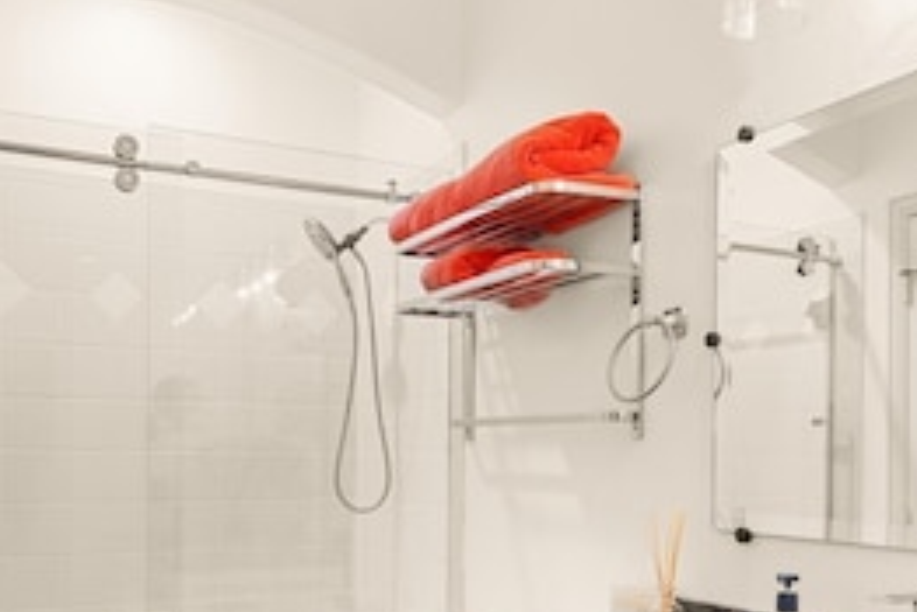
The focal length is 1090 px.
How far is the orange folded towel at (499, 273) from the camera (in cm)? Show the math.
Edges: (421, 274), (571, 273)
Physical size ≈ 32.0 cm
Apparent size = √((571 - 421)² + (274 - 273)²) = 150 px
Distance from the camera = focal length × physical size / apparent size = 1090 × 32.0 / 150 = 232.5 cm
